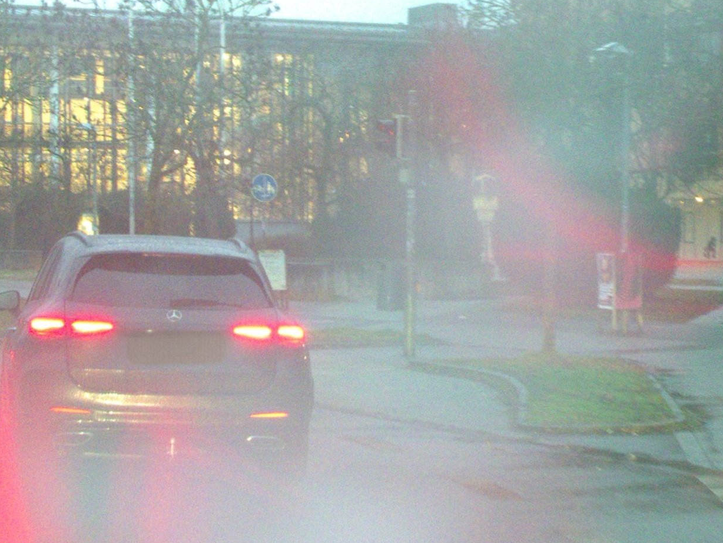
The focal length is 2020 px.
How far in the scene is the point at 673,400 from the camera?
63.4 ft

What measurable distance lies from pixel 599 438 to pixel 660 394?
9.88ft

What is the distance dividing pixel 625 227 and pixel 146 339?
26853 mm

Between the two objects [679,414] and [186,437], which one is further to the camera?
[679,414]

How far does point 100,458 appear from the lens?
1143 centimetres

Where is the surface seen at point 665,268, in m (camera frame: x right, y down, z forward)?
(5.72, -0.06, 37.92)

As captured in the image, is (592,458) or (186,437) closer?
(186,437)

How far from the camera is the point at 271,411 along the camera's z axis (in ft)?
37.7

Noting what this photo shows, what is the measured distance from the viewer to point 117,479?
1141 cm

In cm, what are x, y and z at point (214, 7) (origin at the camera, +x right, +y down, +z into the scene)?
(-274, -486, 3746)

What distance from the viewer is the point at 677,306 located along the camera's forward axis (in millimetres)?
37390

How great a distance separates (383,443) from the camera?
38.1 feet

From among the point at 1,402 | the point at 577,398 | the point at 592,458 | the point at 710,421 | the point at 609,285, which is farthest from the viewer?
the point at 609,285

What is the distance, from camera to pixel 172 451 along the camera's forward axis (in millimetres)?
11479

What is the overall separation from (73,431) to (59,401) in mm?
185

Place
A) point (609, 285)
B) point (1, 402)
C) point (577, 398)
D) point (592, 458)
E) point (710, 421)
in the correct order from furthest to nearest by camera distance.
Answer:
1. point (609, 285)
2. point (577, 398)
3. point (710, 421)
4. point (592, 458)
5. point (1, 402)

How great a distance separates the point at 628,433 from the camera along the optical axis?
17205 millimetres

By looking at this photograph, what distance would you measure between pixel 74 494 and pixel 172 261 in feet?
4.68

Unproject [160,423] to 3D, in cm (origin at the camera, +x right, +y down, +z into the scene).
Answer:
(-114, 86, 1150)

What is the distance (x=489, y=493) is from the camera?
1298cm

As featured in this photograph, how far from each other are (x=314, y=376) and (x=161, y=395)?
0.89 meters

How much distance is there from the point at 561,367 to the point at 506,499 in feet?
36.2

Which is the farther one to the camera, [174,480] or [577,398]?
[577,398]
